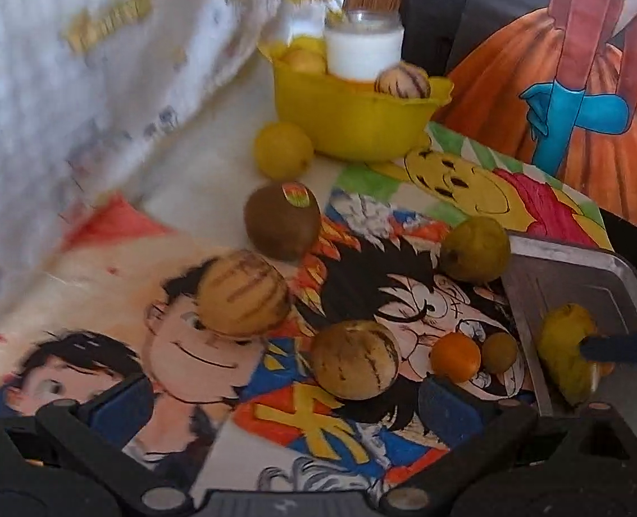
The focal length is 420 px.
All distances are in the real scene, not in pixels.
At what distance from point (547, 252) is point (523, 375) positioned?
168 mm

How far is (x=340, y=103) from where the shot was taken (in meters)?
0.371

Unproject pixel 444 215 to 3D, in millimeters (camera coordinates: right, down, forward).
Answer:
(127, -44, 408)

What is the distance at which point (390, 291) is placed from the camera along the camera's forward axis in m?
0.306

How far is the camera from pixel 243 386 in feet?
0.721

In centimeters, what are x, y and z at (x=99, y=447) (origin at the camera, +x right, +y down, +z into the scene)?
(-4.4, 3.8, 7.0)

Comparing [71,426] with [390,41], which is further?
[390,41]

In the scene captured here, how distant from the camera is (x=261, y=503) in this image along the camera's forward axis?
0.181 feet

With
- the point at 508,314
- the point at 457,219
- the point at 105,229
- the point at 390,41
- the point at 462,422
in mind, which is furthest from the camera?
the point at 457,219

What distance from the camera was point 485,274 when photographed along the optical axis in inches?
12.24

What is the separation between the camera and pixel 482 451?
0.238 feet

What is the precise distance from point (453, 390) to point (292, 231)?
7.41 inches

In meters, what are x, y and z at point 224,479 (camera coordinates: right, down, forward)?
(-0.043, 0.105, 0.175)

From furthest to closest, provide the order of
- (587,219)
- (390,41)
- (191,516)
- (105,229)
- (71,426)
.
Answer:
(587,219) → (390,41) → (105,229) → (71,426) → (191,516)

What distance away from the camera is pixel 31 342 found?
198 millimetres

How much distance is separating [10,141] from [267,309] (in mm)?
153

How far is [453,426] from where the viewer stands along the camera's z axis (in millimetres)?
111

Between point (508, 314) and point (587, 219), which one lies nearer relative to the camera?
point (508, 314)

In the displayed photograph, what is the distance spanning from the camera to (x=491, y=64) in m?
0.684

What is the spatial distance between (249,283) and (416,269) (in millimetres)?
163

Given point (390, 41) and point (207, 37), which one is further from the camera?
point (390, 41)

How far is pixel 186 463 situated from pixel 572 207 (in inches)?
22.44

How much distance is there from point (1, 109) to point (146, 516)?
5.90 inches
